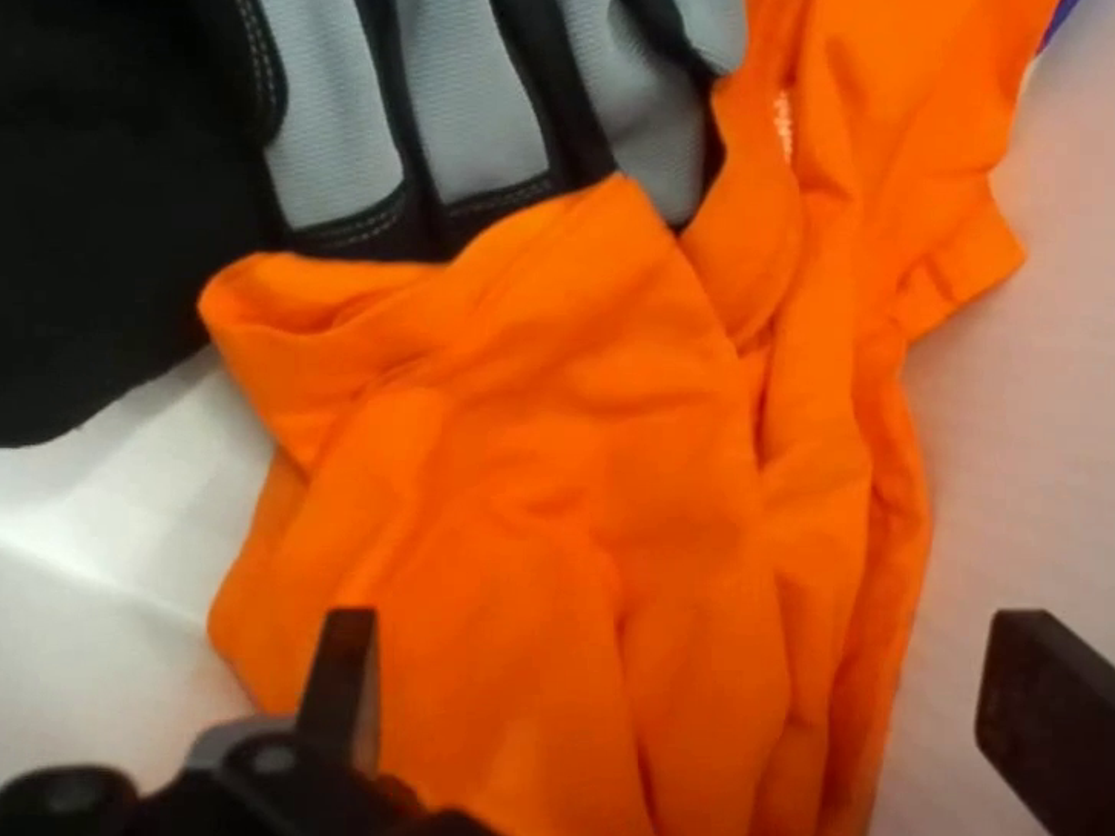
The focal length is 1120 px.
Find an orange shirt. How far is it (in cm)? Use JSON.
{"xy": [598, 468], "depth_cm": 22.1}
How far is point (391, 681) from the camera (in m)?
0.21
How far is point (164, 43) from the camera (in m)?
0.20
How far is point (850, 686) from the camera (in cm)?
22.1
